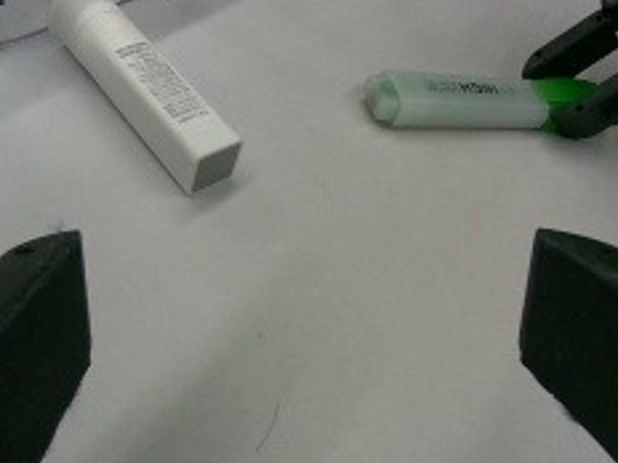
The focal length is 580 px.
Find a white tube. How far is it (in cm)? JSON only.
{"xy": [193, 142], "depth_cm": 18.0}
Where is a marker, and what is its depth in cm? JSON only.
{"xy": [416, 99], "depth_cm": 23.0}
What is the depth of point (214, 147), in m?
0.18
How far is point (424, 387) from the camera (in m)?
0.17
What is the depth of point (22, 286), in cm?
7.8
